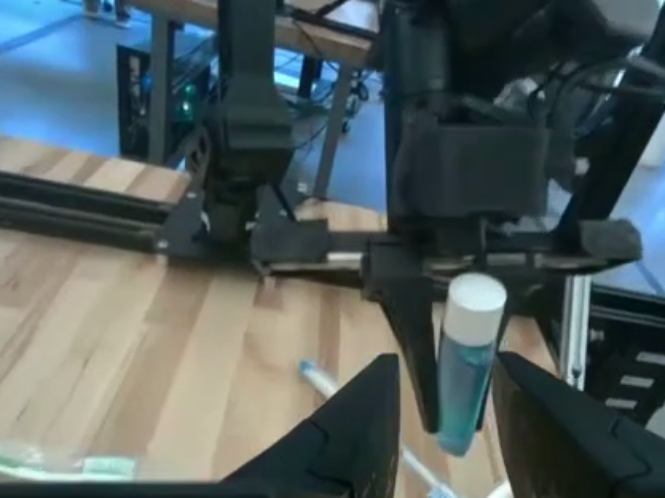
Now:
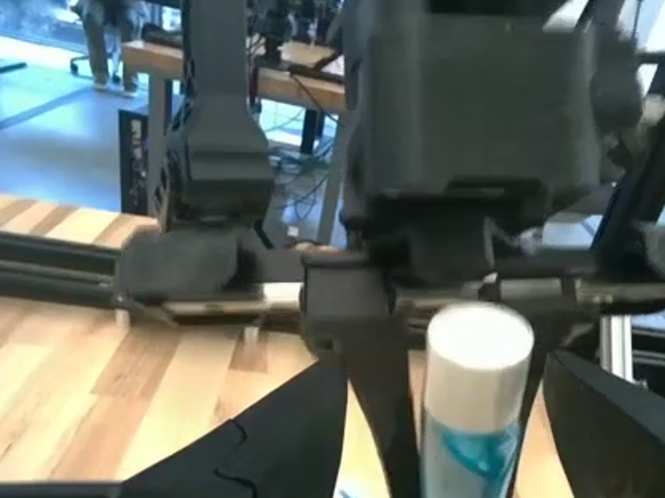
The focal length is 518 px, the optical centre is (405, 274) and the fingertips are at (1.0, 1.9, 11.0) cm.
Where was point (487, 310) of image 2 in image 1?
[482, 278]
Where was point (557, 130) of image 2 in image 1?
[525, 186]
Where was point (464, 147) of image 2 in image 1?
[474, 196]
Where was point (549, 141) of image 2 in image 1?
[520, 191]
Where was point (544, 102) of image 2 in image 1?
[518, 173]
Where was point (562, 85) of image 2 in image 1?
[529, 163]
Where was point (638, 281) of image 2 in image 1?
[578, 255]
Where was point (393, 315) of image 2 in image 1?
[422, 275]
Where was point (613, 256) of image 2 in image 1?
[562, 238]
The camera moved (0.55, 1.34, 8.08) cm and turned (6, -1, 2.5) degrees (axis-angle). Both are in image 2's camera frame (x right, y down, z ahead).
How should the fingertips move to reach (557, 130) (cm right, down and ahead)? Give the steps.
In image 1: (525, 186)
Lens distortion: small
Without the rotation = (525, 186) rotated by (-6, 1, -2.5) degrees = (530, 235)
Parallax in y = 235 − 130 = 105 px
Pixels from centre = 235 − 274 = -39 px
Depth = (focal length × move down − pixels from centre × move ahead) ÷ parallax = (518 × 1.34 − (-39) × 8.08) ÷ 105 = (694.12 − (-315.12)) ÷ 105 = 1009.24 ÷ 105 = 9.6 cm
Right of the camera = (x − centre x) × depth ÷ focal length = (557 − 405) × 9.6 ÷ 518 = 2.8 cm
Down from the camera = (y − centre y) × depth ÷ focal length = (130 − 274) × 9.6 ÷ 518 = -2.7 cm
Offset = (right, down, depth) − fingertips = (2.8, -2.7, 9.6) − (1.0, 1.9, 11.0) = (1.8, -4.6, -1.4) cm
Between the fingers? no
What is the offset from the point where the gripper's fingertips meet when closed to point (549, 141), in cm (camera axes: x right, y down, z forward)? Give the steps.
In image 1: (520, 191)
Lens distortion: small
Without the rotation = (520, 191) rotated by (-6, 1, -2.5) degrees = (526, 241)
Parallax in y = 241 − 141 = 100 px
Pixels from centre = 241 − 274 = -33 px
Depth = (focal length × move down − pixels from centre × move ahead) ÷ parallax = (518 × 1.34 − (-33) × 8.08) ÷ 100 = (694.12 − (-266.64)) ÷ 100 = 960.76 ÷ 100 = 9.6 cm
Right of the camera = (x − centre x) × depth ÷ focal length = (549 − 405) × 9.6 ÷ 518 = 2.7 cm
Down from the camera = (y − centre y) × depth ÷ focal length = (141 − 274) × 9.6 ÷ 518 = -2.5 cm
Offset = (right, down, depth) − fingertips = (2.7, -2.5, 9.6) − (1.0, 1.9, 11.0) = (1.7, -4.4, -1.4) cm
Between the fingers? no
